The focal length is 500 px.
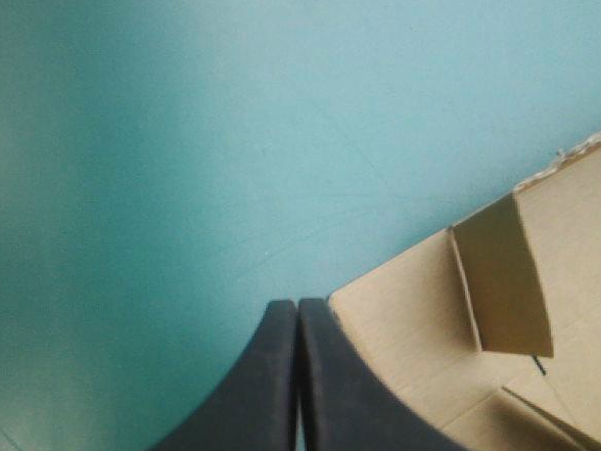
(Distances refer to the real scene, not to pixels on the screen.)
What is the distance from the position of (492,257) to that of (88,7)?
33.5cm

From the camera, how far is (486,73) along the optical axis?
0.405 m

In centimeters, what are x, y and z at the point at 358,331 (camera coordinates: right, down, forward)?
(3.9, 7.1, 34.5)

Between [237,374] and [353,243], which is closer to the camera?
[237,374]

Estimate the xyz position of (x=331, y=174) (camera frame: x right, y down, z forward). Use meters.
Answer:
(0.023, -0.038, 0.370)

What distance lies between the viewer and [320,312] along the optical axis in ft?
0.357

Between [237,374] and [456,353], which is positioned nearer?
[237,374]

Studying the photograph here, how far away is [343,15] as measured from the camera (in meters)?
0.401

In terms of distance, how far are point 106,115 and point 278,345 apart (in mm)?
307

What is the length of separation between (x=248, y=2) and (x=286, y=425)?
379mm

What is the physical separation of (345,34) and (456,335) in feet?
0.795

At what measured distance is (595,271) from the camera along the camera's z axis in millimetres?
379

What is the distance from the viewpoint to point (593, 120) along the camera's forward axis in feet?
1.342

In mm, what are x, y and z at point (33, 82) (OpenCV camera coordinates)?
(-187, -100, 350)

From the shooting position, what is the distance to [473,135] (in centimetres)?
39.2

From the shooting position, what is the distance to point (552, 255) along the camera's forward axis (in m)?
0.377

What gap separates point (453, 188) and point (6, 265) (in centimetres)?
31.1

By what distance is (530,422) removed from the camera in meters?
0.350

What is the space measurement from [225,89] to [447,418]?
27.5cm

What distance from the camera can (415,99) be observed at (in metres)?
0.392
